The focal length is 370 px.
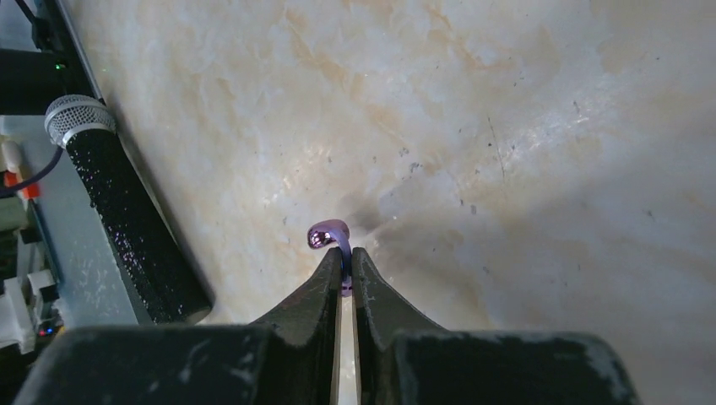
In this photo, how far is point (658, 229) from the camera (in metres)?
0.097

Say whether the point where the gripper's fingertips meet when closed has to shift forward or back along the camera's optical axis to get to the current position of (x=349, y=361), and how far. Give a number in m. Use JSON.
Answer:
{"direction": "back", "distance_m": 0.039}

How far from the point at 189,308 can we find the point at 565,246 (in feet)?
0.804

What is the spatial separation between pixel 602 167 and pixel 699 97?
25 millimetres

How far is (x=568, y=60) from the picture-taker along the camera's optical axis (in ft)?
0.336

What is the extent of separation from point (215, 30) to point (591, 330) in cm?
23.0

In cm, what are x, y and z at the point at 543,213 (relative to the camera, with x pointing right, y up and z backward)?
(5.8, -0.3, -11.5)

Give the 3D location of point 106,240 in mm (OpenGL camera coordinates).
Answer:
(-290, -40, -417)

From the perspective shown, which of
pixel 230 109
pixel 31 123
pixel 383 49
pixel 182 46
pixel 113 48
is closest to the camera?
pixel 383 49

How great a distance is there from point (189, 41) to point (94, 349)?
0.802ft

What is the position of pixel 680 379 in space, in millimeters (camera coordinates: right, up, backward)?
(89, -48, -100)

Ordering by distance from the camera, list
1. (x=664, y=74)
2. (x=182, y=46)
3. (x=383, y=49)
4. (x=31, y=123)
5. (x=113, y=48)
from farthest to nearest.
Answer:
1. (x=31, y=123)
2. (x=113, y=48)
3. (x=182, y=46)
4. (x=383, y=49)
5. (x=664, y=74)

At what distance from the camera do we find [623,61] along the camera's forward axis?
3.72 inches

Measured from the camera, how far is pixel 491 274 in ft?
0.425

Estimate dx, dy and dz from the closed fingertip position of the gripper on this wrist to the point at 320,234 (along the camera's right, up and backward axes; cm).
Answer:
(-1.2, 0.8, -0.2)

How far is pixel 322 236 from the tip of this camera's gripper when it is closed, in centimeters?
1.3

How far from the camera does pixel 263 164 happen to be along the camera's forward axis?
0.204 metres

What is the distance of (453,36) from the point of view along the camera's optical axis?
4.80 inches

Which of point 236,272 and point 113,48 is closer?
point 236,272

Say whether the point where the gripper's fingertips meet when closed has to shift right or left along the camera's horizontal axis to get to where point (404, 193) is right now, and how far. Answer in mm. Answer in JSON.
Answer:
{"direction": "right", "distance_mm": 23}

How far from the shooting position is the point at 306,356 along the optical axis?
45 mm

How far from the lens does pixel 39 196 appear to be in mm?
630

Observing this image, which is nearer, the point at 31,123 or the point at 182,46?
the point at 182,46

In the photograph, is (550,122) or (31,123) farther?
(31,123)

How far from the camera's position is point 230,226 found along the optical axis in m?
0.240

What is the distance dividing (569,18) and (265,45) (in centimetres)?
13.8
